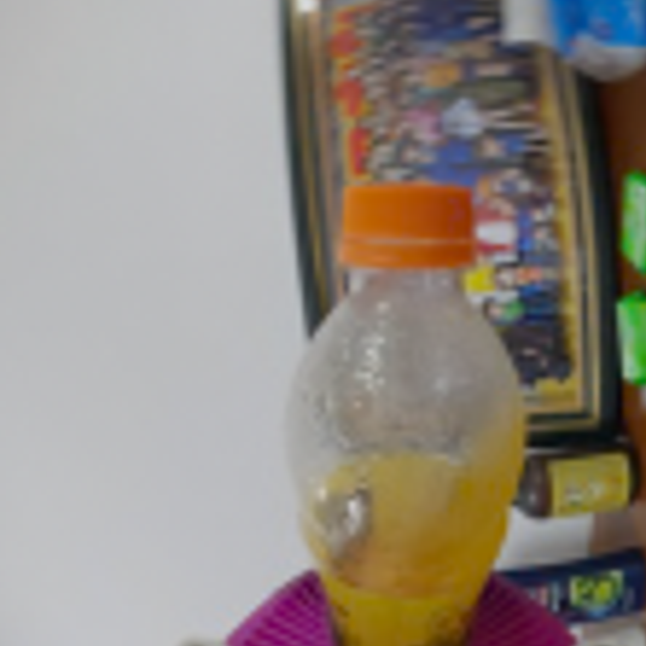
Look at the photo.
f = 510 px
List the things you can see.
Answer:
Bottle of yellow liquid, framed group picture, ridged purple object, two green items, dark item with yellow label, dark blue printed item, blue and white item, pale wall
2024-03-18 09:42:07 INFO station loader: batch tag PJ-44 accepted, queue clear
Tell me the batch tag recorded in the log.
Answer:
PJ-44
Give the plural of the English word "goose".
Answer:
Geese
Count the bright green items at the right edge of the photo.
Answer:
Two
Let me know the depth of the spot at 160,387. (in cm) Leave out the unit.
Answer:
71.1
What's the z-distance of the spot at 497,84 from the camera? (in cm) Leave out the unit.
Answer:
49.8
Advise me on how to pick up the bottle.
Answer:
Grip it gently around the body and keep it upright, since the thin plastic could squash.
